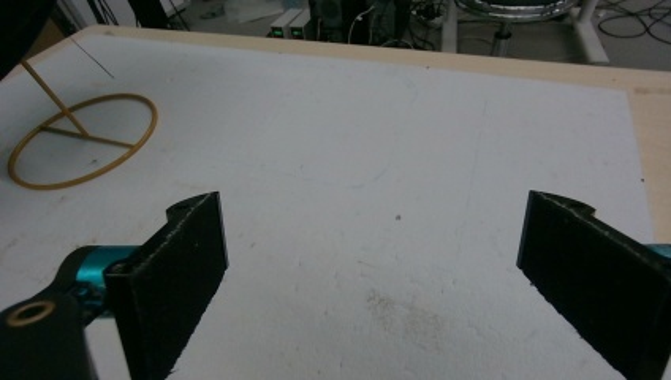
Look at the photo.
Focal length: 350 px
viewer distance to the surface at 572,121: 12.4 inches
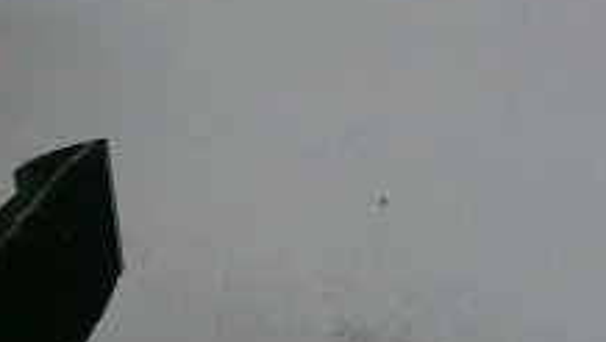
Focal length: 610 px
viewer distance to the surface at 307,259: 10.8 inches
